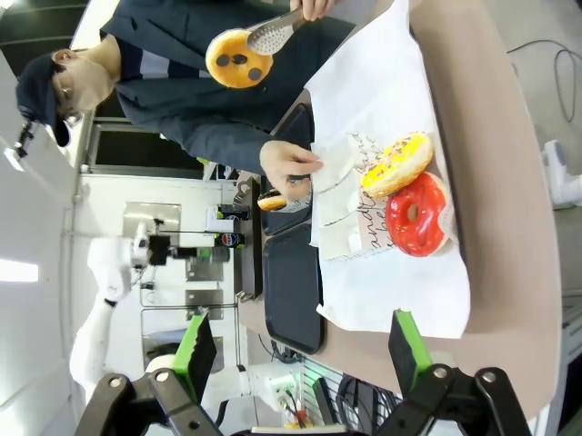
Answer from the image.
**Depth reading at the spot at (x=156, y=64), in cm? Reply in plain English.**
The camera sees the spot at (x=156, y=64) at a depth of 64.1 centimetres.

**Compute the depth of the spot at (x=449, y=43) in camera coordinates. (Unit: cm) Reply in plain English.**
The photo places the spot at (x=449, y=43) at a depth of 32.3 centimetres.

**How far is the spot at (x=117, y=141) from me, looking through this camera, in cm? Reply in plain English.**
Along the camera's viewing axis, the spot at (x=117, y=141) is 394.2 centimetres out.

